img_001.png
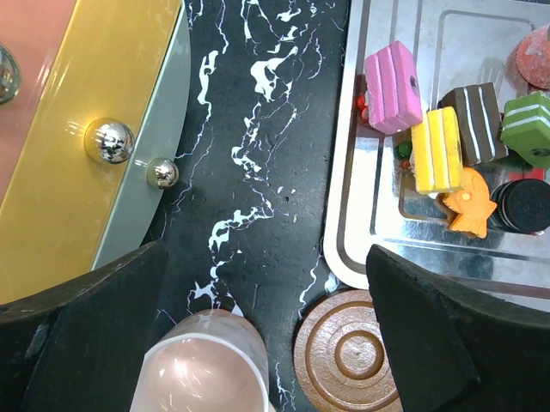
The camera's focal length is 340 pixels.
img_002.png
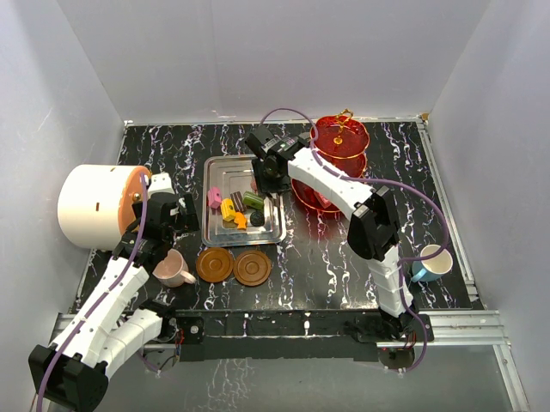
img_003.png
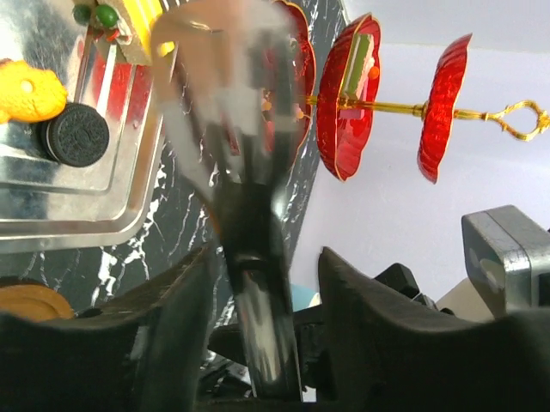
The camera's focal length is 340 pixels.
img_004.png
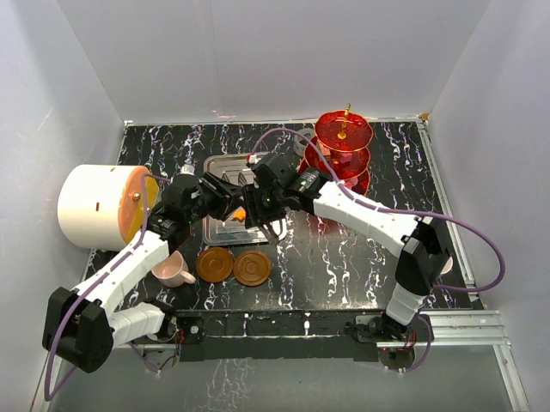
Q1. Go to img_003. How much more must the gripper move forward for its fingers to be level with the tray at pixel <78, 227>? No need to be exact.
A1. 8 cm.

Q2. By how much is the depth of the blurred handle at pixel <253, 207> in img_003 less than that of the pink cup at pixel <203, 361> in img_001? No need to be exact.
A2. 17 cm.

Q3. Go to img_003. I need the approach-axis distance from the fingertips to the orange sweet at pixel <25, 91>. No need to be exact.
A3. 10 cm.

